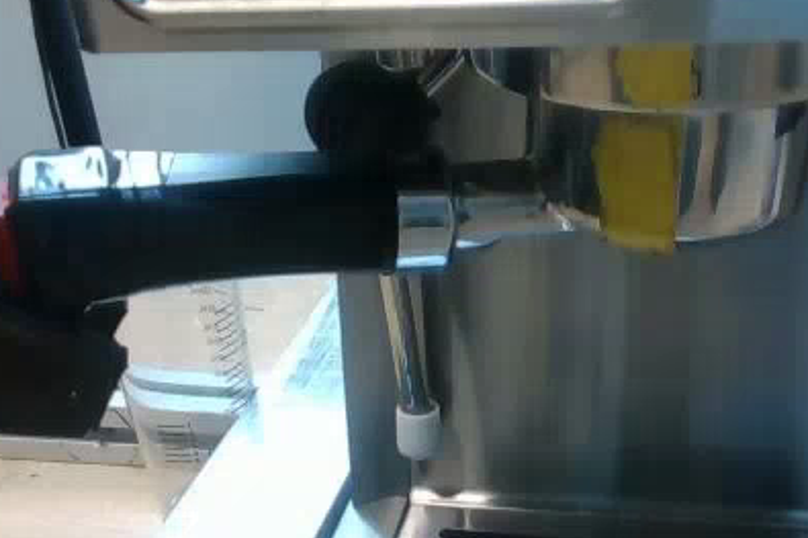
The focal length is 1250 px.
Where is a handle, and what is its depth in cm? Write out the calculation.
Position in the image: (107, 223)
Edges: (13, 234), (395, 196)
Size in the image = sqrt((395 - 13)^2 + (234 - 196)^2) = 384 px
Physical size ≈ 7.4 cm
Depth = focal length * physical size / size in the image = 1250 * 7.4 / 384 = 24.1 cm
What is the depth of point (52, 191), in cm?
23.4
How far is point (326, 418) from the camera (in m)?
0.436
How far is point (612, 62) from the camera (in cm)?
21.0
